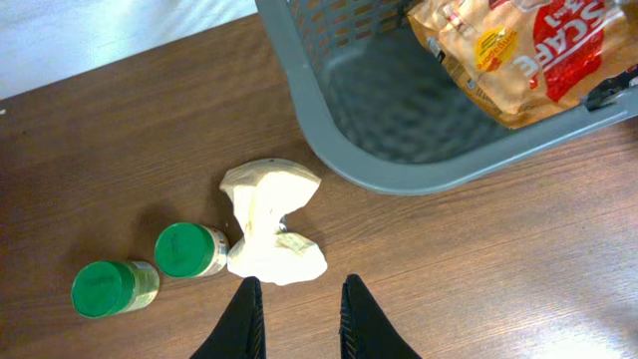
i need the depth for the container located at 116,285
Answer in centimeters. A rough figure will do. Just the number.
38
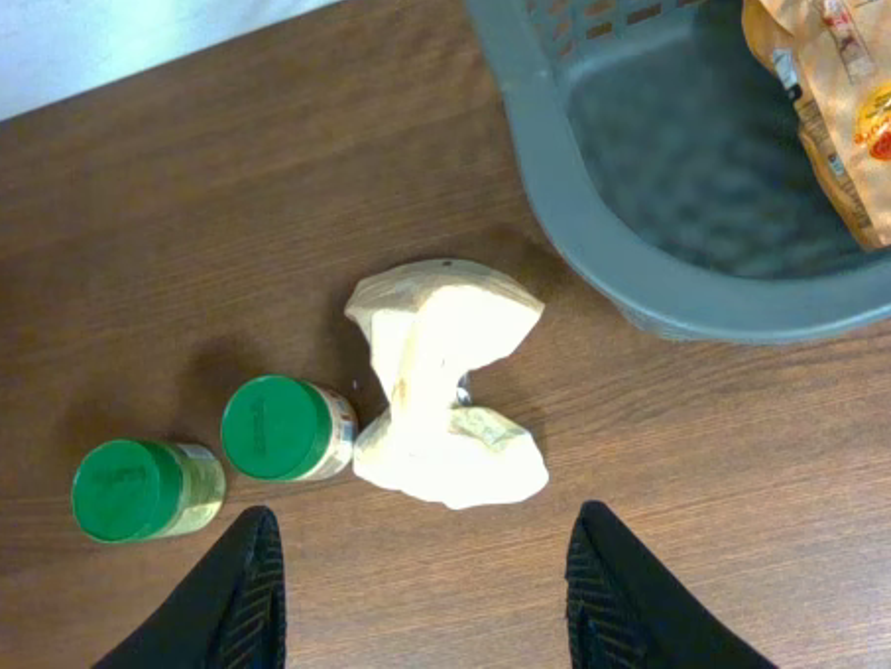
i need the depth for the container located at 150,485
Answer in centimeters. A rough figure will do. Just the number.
41
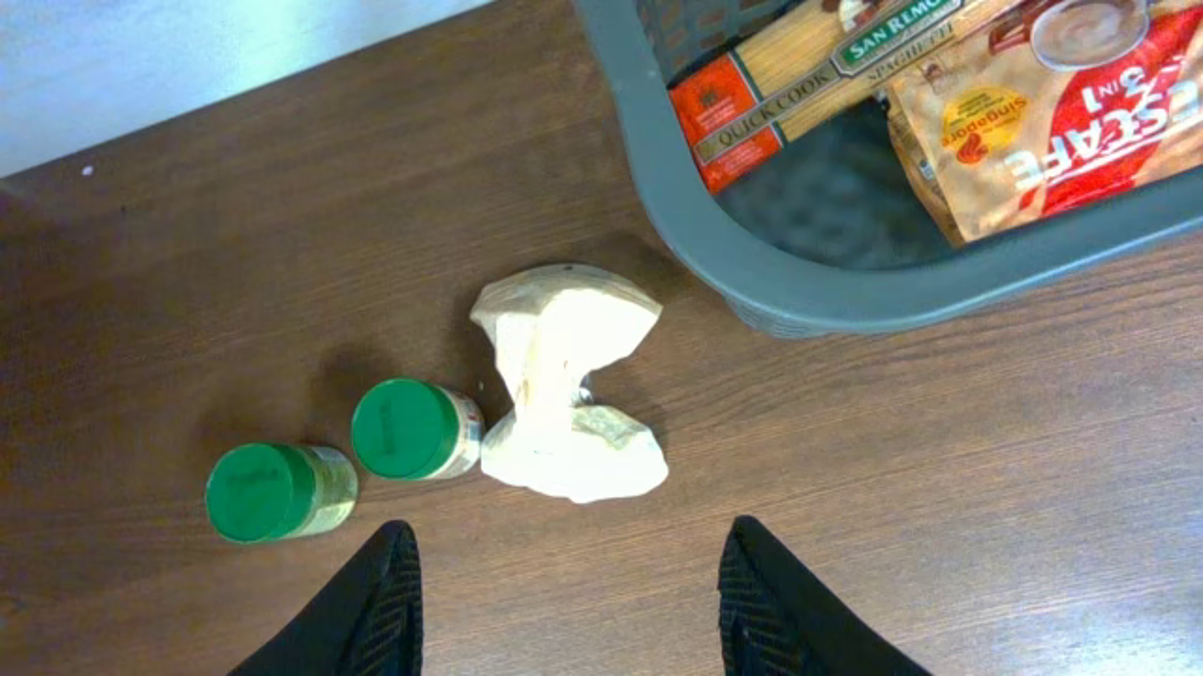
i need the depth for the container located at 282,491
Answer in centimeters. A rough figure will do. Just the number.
40
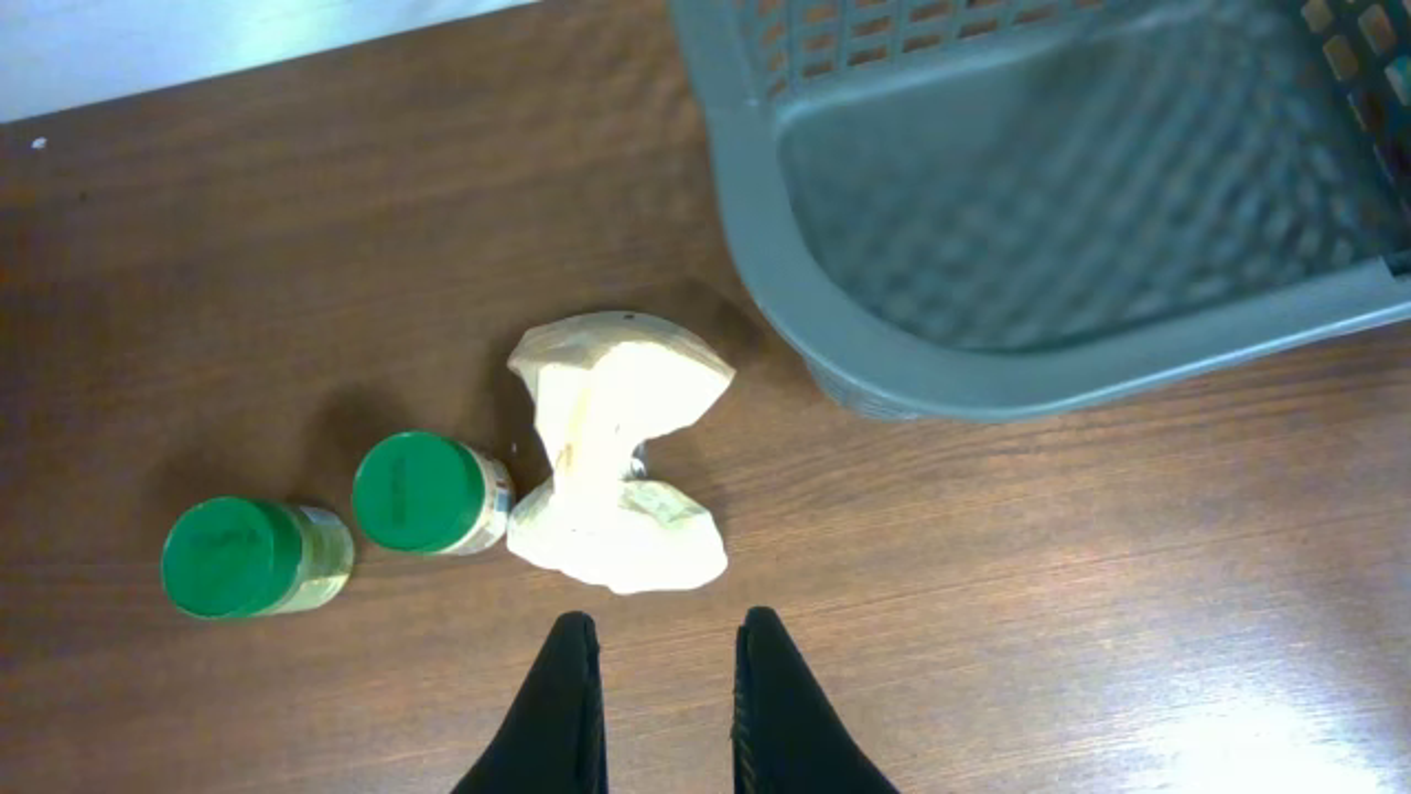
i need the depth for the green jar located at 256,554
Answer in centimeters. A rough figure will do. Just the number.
38
